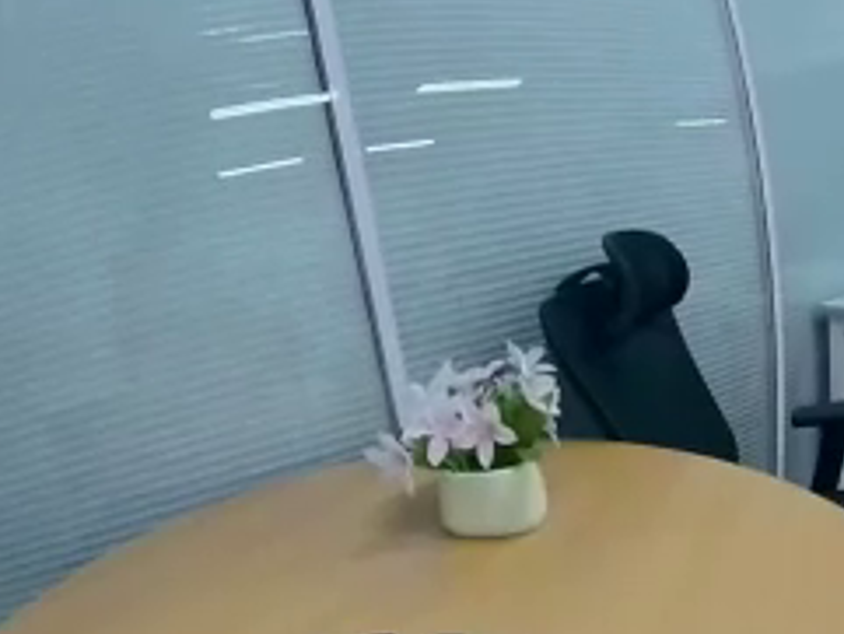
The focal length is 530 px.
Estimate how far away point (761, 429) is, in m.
1.336
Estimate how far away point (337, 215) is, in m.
0.891
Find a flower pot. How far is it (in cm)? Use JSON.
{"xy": [485, 506], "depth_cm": 56.6}
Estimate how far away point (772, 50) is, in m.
1.185
